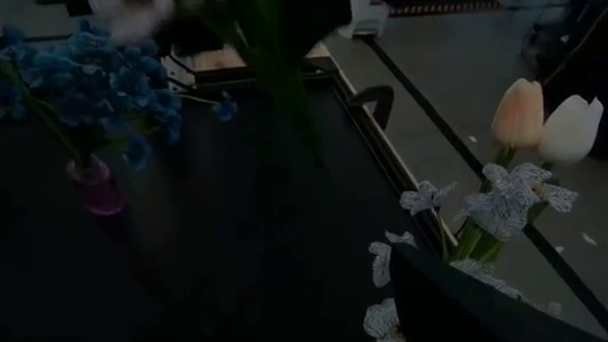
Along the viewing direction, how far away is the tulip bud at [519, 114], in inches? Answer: About 9.8 inches.
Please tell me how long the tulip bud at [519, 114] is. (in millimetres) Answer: About 46 millimetres.
